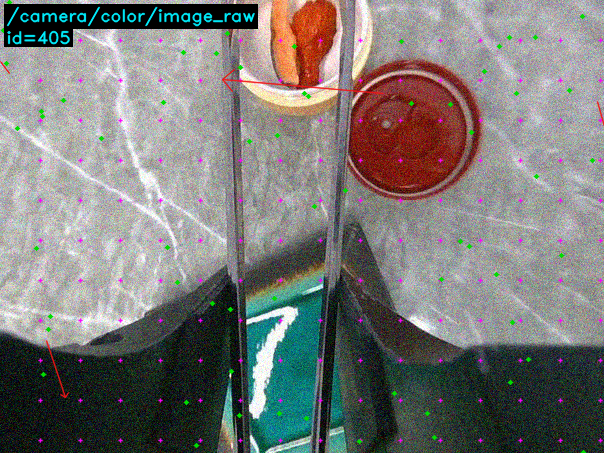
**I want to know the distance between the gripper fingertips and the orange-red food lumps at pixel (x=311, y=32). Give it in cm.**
22.6 centimetres

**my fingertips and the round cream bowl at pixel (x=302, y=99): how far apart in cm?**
18.1 centimetres

